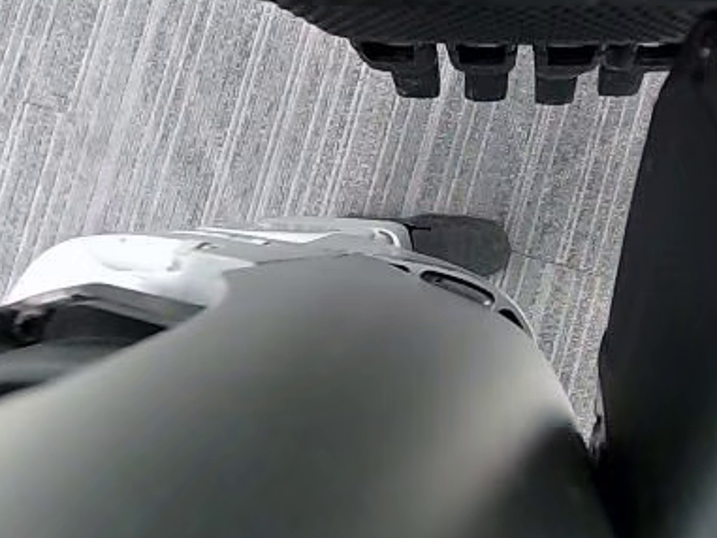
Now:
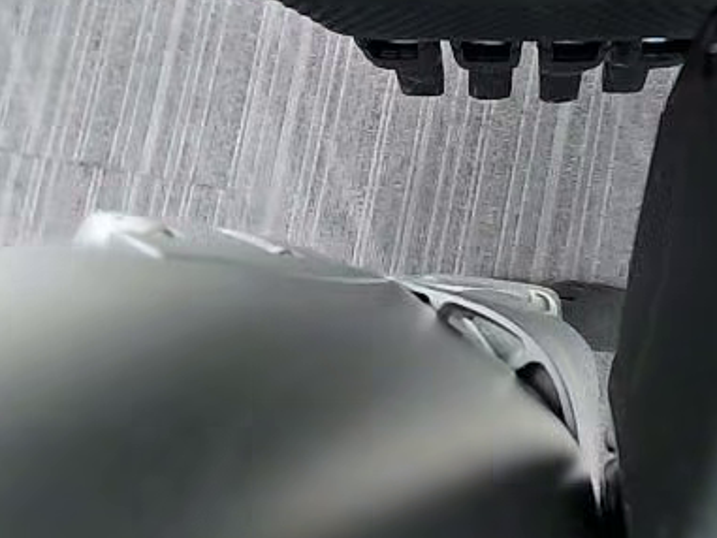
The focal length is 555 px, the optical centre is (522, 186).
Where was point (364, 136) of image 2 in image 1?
[229, 73]
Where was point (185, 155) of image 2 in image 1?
[20, 69]
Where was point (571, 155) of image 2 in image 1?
[447, 120]
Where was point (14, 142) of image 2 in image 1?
out of view
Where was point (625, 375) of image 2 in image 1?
on the gripper
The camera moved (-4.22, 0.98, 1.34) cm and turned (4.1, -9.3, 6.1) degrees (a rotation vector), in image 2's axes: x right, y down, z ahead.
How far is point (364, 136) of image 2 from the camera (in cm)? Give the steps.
Match in image 1: (229, 73)
Lens distortion: small
Corrected for the turn = (229, 73) rotated by (-4.1, 9.3, -6.1) degrees = (331, 145)
Shift in x = 331 - 364 = -33 px
Pixels from centre = 331 - 522 = -191 px
Depth = (focal length · move right - pixels from centre · move ahead) / shift = (555 · (-4.22) - (-191) · 1.34) / (-33) = (-2342.1 - (-255.94)) / (-33) = -2086.16 / (-33) = 63.2 cm
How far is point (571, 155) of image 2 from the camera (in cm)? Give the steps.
Match in image 1: (447, 120)
Lens distortion: small
Corrected for the turn = (447, 120) rotated by (-4.1, 9.3, -6.1) degrees = (533, 164)
Shift in x = 533 - 571 = -38 px
Pixels from centre = 533 - 522 = 11 px
Depth = (focal length · move right - pixels from centre · move ahead) / shift = (555 · (-4.22) - 11 · 1.34) / (-38) = (-2342.1 - 14.74) / (-38) = -2356.84 / (-38) = 62.0 cm
